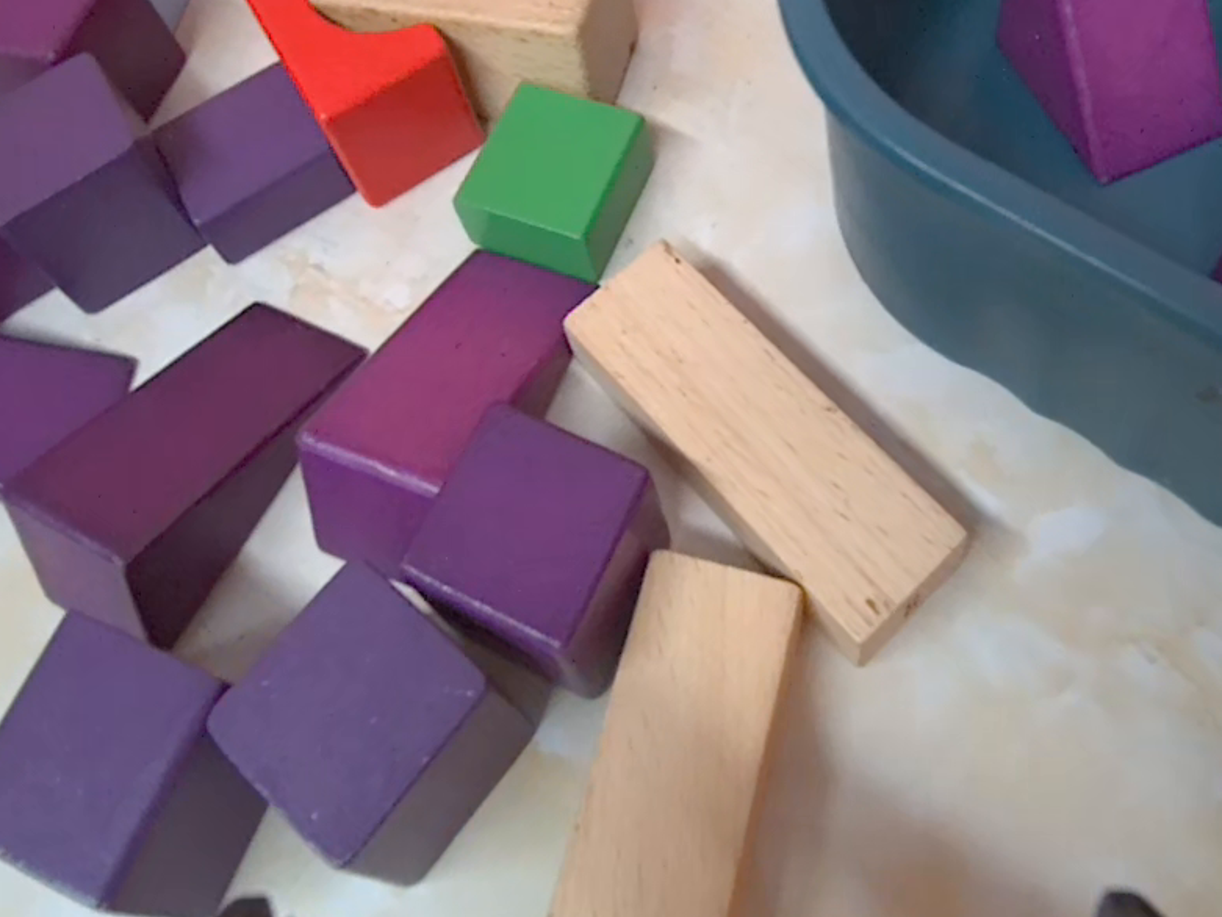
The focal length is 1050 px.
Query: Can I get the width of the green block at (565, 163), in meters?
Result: Approximately 0.03 m.
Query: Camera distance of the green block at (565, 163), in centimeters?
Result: It's roughly 21 cm from the lens.
